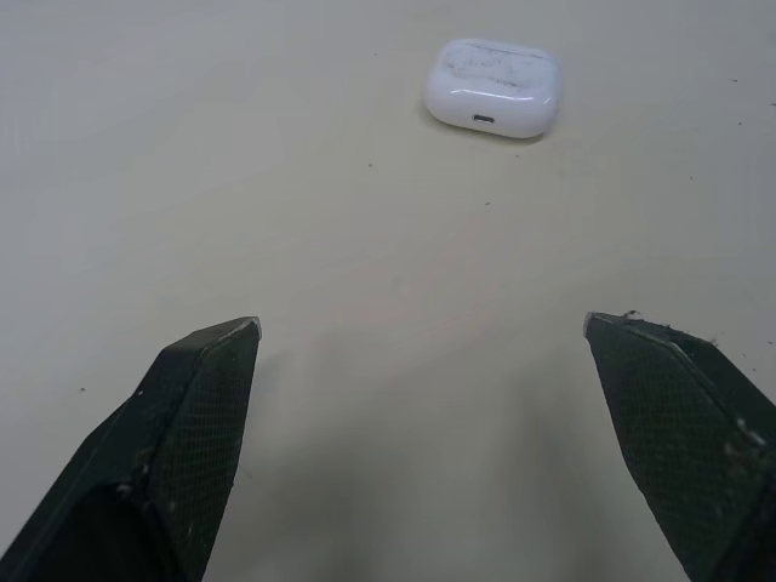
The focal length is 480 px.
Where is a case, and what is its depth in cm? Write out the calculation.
Pixel: (491, 89)
Opposite edges: (428, 74), (557, 100)
Span in pixels = √((557 − 428)² + (100 − 74)²) = 132 px
Actual span ≈ 4.6 cm
Depth = focal length × actual span / span in pixels = 480 × 4.6 / 132 = 16.7 cm
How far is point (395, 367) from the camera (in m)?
0.119
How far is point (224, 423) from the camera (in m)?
0.078
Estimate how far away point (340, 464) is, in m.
0.104
